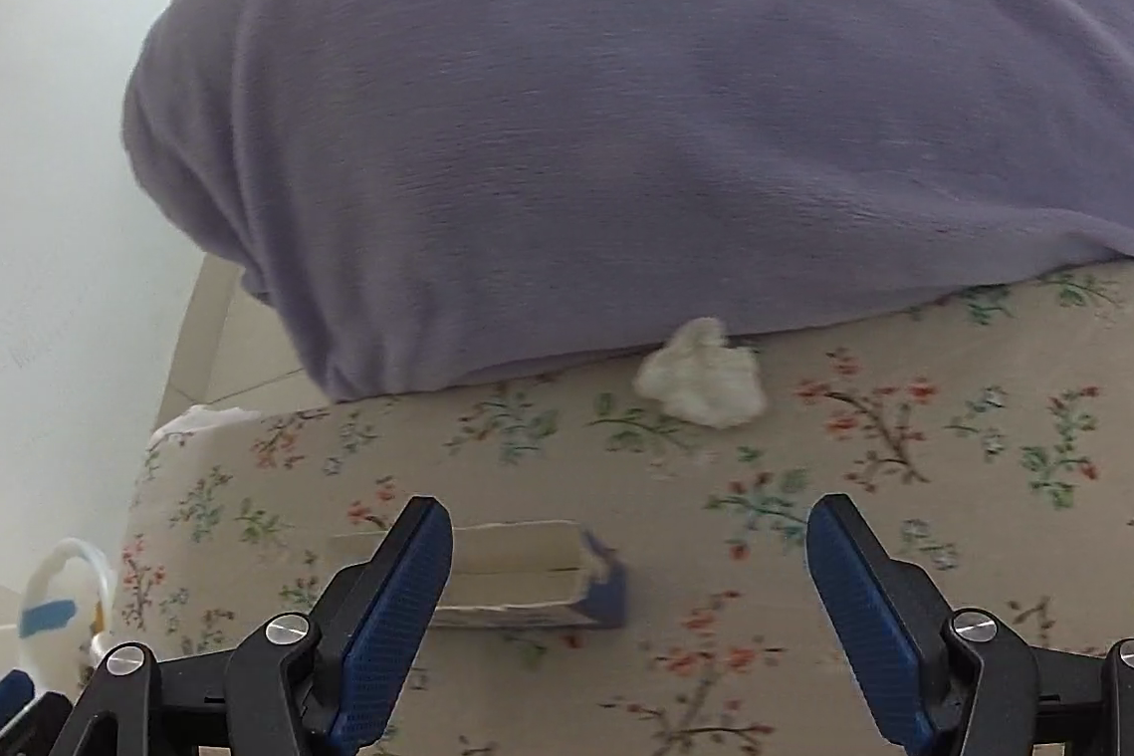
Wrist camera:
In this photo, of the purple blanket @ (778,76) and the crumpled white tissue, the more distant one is the crumpled white tissue.
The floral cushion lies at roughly 171mm from the camera.
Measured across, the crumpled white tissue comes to 43mm.
